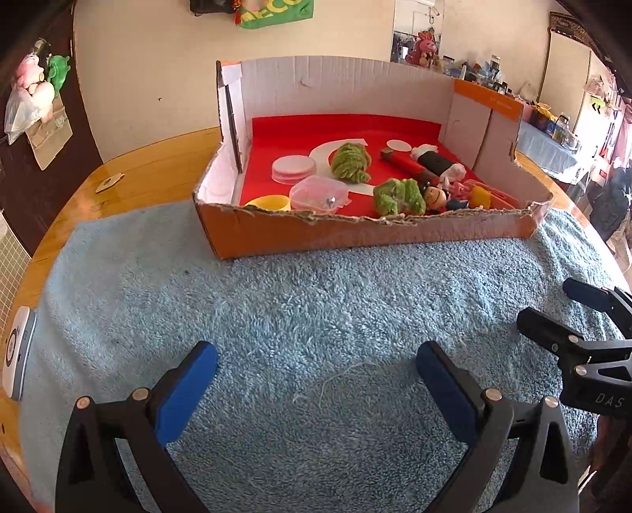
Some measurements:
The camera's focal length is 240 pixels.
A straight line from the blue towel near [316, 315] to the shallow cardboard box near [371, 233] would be 53 millimeters long.
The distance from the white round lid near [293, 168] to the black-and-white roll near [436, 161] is 142 millimeters.
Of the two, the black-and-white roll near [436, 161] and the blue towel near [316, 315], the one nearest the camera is the blue towel.
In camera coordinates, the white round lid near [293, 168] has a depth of 190 millimeters.
